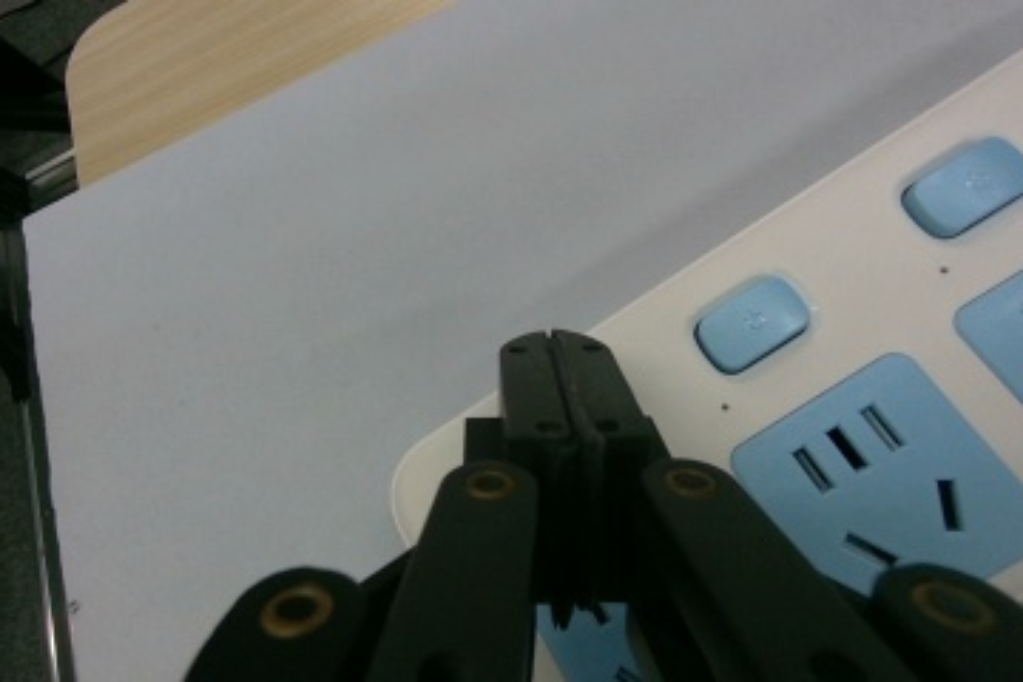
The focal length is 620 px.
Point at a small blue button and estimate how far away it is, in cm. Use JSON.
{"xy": [978, 180], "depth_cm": 10.2}
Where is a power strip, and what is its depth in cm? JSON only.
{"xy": [927, 257], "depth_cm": 10.2}
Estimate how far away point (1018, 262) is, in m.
0.099
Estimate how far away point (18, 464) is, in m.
1.034
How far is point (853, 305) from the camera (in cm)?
10.4
